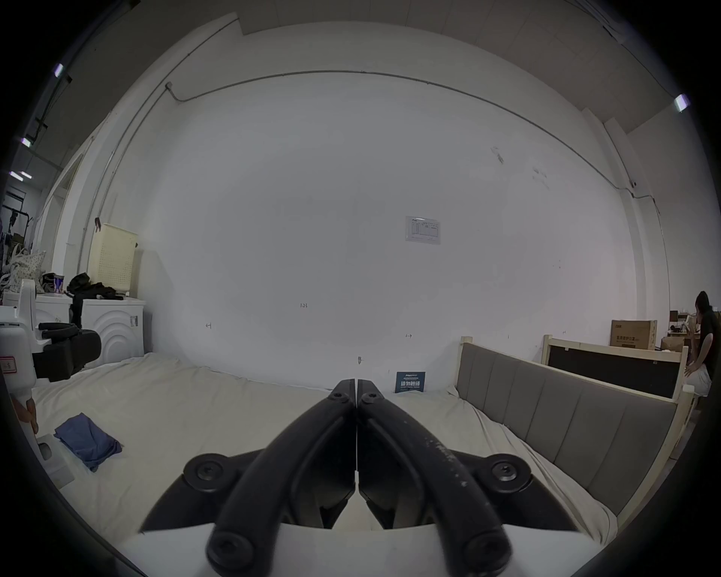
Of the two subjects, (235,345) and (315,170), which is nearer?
(235,345)

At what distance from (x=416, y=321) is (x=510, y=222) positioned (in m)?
1.045

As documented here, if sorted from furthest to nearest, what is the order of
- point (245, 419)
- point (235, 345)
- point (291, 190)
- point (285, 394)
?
point (291, 190)
point (235, 345)
point (285, 394)
point (245, 419)

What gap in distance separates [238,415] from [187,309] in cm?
93.3

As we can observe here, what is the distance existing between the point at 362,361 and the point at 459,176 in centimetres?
140.9

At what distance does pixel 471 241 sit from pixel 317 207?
1005mm

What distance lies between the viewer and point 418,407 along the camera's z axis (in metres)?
0.898

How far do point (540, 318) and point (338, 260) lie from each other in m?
1.548

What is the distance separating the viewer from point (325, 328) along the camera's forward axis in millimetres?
1177

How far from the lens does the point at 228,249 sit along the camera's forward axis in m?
1.185

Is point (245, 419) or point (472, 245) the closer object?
point (245, 419)

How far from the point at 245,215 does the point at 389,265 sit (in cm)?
97.8

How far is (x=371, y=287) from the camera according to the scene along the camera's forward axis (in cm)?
120.6

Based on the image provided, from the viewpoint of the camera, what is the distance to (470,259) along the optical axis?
1.247 m

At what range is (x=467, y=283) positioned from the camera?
4.047 feet

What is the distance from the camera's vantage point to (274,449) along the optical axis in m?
0.051

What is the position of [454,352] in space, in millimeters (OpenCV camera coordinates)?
(580, 392, 1195)

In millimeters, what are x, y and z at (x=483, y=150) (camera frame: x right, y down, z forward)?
(1014, -1145, 1327)

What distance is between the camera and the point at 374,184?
1253mm

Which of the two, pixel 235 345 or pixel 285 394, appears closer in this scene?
pixel 285 394

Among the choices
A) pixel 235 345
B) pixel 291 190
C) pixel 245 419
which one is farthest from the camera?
pixel 291 190

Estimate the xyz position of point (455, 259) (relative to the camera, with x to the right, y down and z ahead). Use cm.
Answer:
(59.1, -18.8, 124.2)

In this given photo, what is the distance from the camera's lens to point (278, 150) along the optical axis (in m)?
1.240
